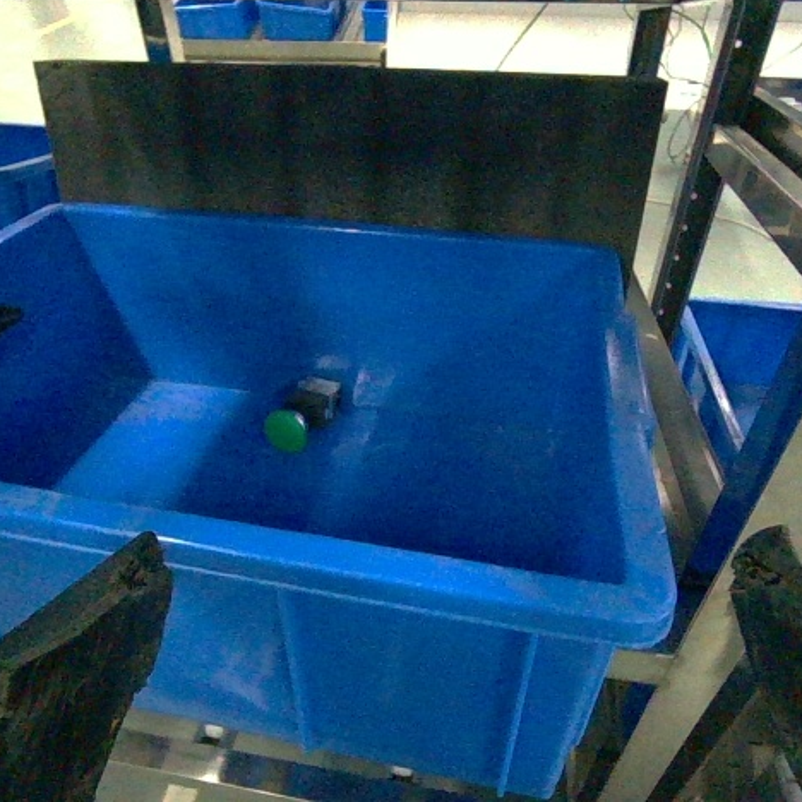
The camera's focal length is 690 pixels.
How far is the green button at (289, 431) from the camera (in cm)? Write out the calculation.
Actual span ≈ 3.6 cm
Opposite edges: (264, 431), (307, 431)
Span in the image = 307 − 264 = 43 px
Distance from the camera = focal length × actual span ÷ span in the image = 690 × 3.6 ÷ 43 = 57.8 cm
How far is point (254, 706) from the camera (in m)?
0.333
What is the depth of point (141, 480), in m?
0.542
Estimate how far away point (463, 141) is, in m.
0.497
